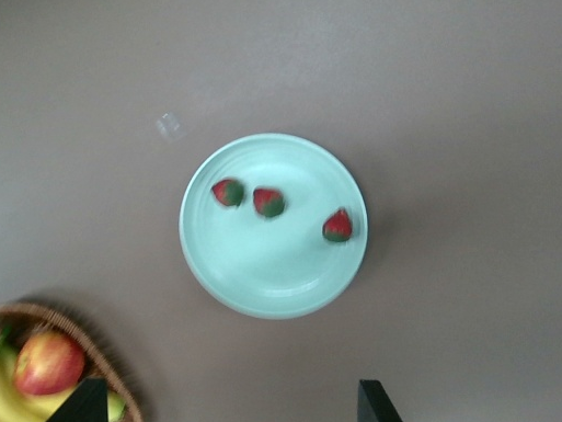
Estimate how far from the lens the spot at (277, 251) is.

47.1 centimeters.

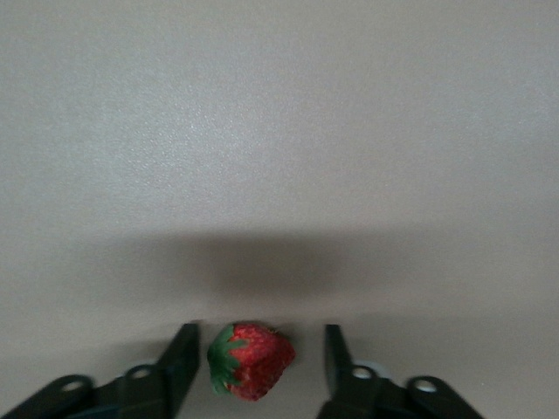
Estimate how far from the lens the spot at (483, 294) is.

17.2 centimeters.

